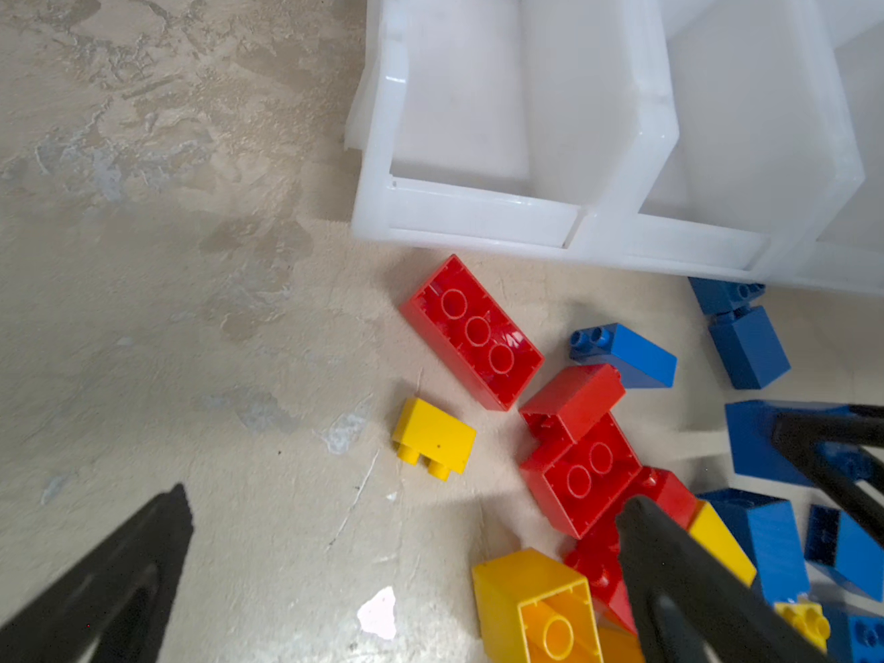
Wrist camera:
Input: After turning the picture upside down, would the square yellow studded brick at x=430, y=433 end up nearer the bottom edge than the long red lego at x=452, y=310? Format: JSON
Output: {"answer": "no"}
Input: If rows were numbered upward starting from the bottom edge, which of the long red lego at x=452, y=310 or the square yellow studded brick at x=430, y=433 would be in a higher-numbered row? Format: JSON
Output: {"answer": "the long red lego"}
